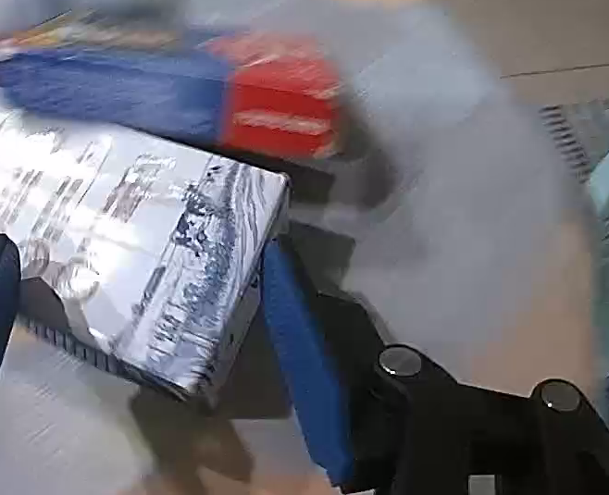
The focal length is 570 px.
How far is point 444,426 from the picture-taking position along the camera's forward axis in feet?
0.256

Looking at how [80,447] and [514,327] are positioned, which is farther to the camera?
[514,327]

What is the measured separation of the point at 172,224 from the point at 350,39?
11.4 cm

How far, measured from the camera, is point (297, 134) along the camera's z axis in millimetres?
138

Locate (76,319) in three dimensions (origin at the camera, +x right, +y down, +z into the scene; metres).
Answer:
(-0.048, 0.017, 0.117)

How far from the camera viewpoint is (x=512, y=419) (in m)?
0.085

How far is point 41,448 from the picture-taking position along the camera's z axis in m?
0.134

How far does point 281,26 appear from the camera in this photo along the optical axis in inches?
8.00

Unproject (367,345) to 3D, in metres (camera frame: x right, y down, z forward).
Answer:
(0.011, 0.016, 0.095)

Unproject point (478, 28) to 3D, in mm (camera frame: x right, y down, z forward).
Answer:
(451, -501, 1291)

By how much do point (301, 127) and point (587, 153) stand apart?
0.596m

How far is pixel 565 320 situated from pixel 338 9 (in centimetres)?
14.1

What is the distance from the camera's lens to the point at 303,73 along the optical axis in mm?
139

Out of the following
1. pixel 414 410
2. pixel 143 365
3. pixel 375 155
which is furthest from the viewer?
pixel 375 155

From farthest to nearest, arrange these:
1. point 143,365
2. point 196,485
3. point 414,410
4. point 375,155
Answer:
point 375,155 → point 196,485 → point 143,365 → point 414,410

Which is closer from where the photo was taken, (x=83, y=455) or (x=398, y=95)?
(x=83, y=455)

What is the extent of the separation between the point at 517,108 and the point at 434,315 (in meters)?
0.082

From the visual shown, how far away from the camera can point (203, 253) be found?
0.402 ft

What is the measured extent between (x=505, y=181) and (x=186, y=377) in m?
0.116

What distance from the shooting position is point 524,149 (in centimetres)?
18.1

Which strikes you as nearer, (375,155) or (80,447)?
(80,447)

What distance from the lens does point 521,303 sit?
0.159 metres

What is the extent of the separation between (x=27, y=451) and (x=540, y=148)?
0.180 m
